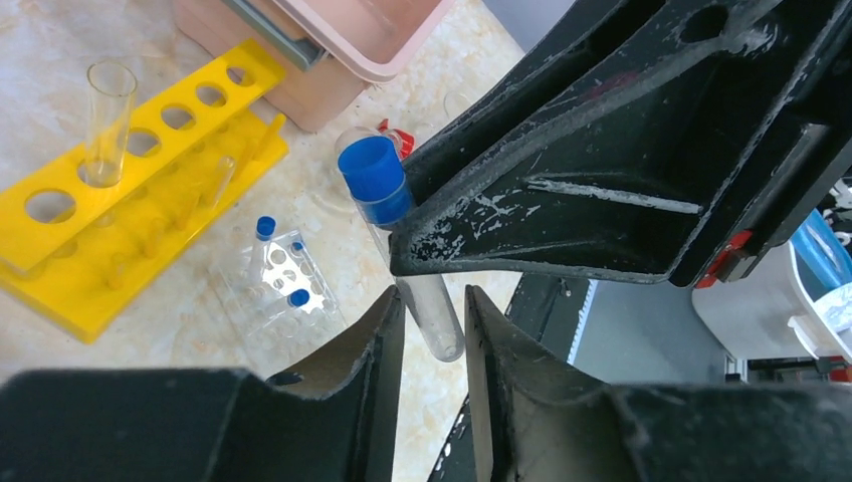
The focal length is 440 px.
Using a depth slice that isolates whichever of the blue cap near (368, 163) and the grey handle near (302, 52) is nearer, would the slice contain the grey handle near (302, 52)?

no

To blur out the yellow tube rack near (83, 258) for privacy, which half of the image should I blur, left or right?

left

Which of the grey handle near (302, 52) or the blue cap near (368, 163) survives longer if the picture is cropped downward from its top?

the blue cap

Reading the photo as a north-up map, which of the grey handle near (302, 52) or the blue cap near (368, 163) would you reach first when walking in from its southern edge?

the blue cap

